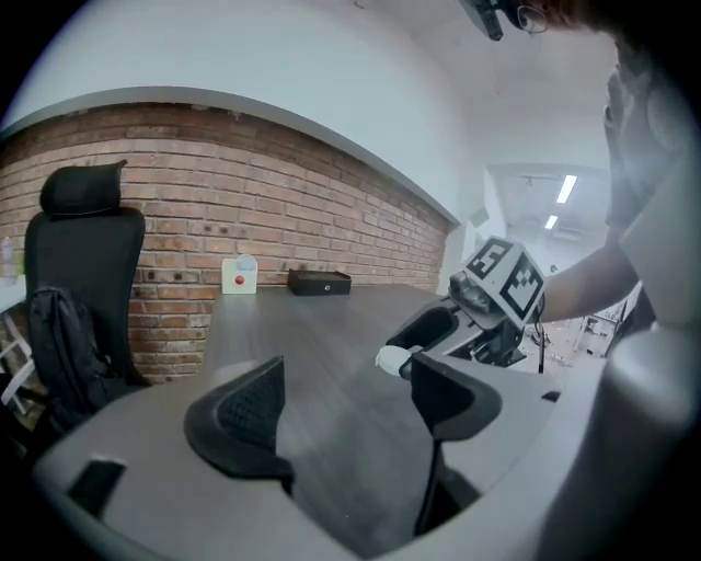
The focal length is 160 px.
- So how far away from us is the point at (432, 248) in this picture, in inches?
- 56.8 in
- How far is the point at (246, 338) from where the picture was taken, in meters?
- 0.290 m
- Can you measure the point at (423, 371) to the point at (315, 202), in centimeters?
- 77.3 cm
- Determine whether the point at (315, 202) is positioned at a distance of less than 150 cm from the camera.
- Yes
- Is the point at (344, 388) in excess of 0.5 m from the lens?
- No
